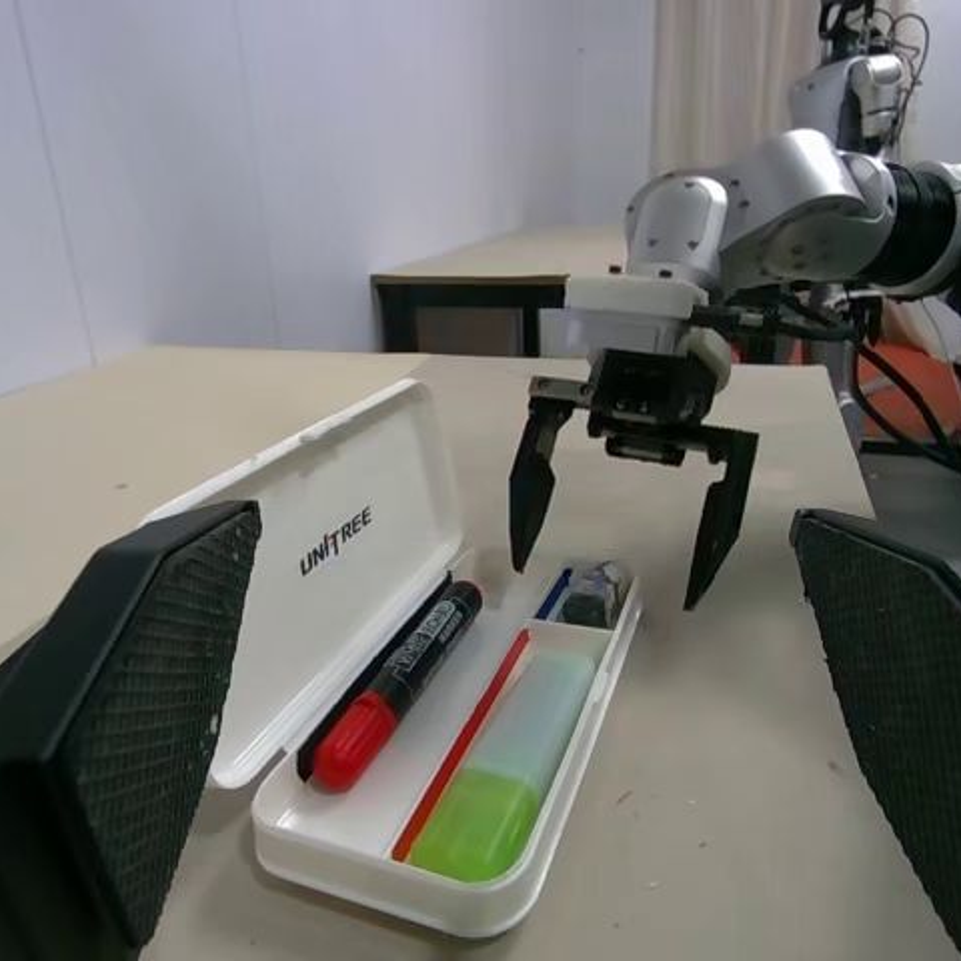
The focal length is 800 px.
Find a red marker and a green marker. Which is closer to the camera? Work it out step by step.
Red marker: pixel (383, 705), depth ≈ 27.5 cm
Green marker: pixel (477, 831), depth ≈ 22.6 cm
Compare the depths: 22.6 < 27.5
Answer: green marker
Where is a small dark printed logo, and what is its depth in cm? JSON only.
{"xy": [329, 549], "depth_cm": 30.0}
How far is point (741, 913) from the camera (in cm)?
21.0
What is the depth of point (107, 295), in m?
0.867
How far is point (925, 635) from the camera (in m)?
0.075
